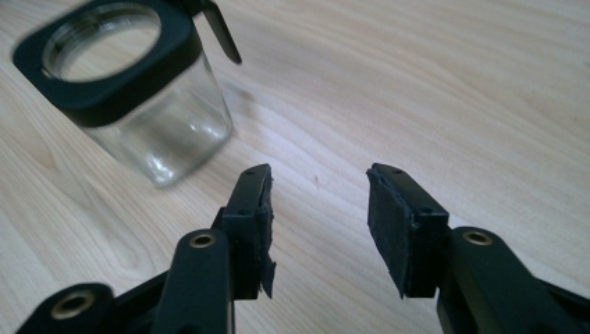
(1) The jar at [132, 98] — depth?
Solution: 131 mm
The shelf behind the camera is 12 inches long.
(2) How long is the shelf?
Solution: 12 inches
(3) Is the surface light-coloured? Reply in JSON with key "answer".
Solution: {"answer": "yes"}
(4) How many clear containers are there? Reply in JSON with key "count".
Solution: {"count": 1}
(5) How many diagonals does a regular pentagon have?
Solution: A regular pentagon has five diagonals.
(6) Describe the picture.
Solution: A clear container with a black top sits on a pale wood-grain surface, with two black gripper fingers in front.
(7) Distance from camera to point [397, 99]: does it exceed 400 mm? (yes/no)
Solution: no
